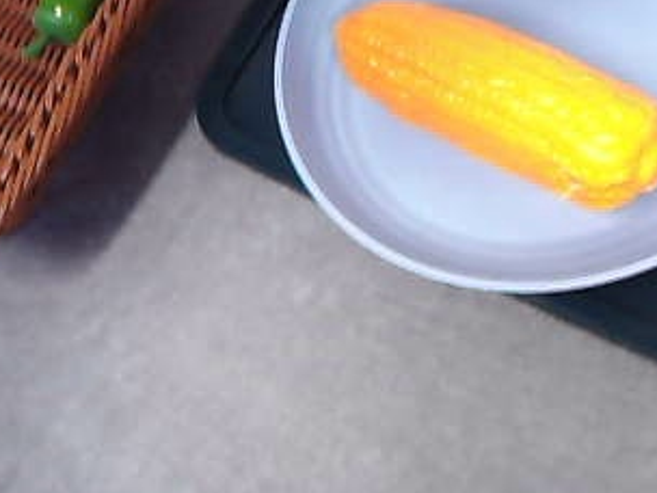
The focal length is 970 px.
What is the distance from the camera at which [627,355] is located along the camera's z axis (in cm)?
36.6

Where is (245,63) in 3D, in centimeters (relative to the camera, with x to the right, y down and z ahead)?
(-3.7, -8.1, 44.1)

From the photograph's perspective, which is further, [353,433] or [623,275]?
[353,433]

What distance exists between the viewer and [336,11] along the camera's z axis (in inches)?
16.51

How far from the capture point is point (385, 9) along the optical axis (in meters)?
0.39

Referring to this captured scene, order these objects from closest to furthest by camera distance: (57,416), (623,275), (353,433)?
(623,275) < (353,433) < (57,416)

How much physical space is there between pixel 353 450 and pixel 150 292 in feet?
0.37

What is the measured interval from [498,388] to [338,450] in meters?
0.06

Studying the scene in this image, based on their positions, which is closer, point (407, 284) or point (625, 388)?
point (625, 388)

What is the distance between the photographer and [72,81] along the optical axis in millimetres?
385

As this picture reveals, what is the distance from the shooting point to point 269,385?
38.7 centimetres

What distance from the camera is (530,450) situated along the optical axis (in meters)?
0.36

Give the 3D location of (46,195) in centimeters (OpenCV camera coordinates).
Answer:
(-12.9, -2.4, 44.2)

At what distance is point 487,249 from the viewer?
383mm

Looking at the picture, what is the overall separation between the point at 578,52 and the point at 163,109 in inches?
6.99

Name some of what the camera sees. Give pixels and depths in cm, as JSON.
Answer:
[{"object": "orange-yellow corn", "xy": [504, 100], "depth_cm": 36.2}]

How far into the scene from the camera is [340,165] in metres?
0.40

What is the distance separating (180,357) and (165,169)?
89 mm
